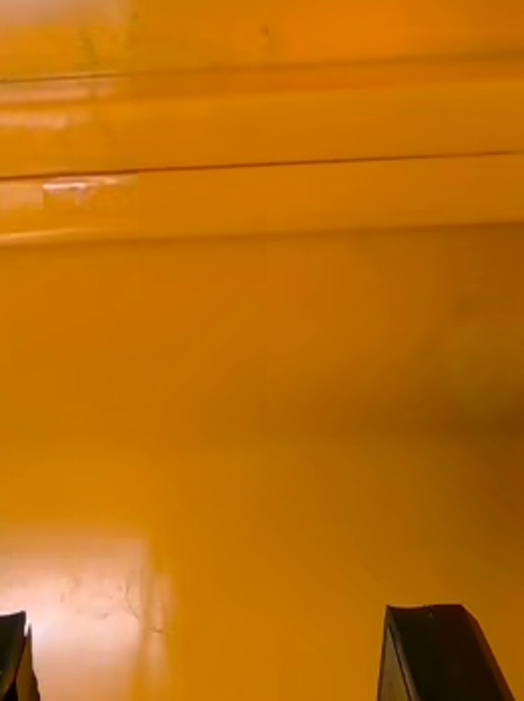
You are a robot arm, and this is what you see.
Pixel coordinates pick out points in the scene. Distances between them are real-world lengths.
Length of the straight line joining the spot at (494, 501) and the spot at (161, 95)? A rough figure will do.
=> 18 centimeters
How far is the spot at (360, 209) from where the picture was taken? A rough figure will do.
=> 17 centimeters
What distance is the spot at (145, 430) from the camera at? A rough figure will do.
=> 26 centimeters
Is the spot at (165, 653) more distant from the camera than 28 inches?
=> no
